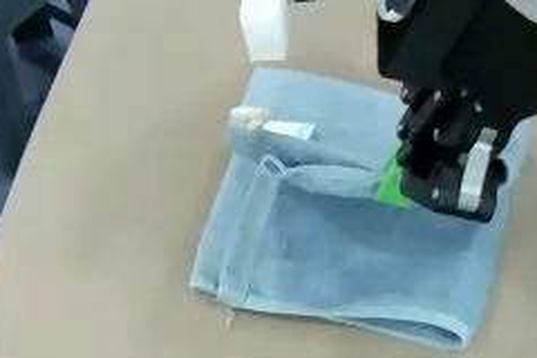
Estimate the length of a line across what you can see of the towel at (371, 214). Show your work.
True span ≈ 18.0 cm
Endpoints: (224, 178), (498, 246)
Span in the image = sqrt((498 - 224)^2 + (246 - 178)^2) = 282 px
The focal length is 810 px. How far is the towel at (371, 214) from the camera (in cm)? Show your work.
Distance = focal length * true span / span in the image = 810 * 18.0 / 282 = 51.7 cm
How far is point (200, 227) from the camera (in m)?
0.510
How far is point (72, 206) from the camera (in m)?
0.514
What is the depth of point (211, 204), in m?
0.519
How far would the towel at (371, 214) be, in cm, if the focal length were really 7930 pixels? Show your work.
Distance = focal length * true span / span in the image = 7930 * 18.0 / 282 = 506.2 cm
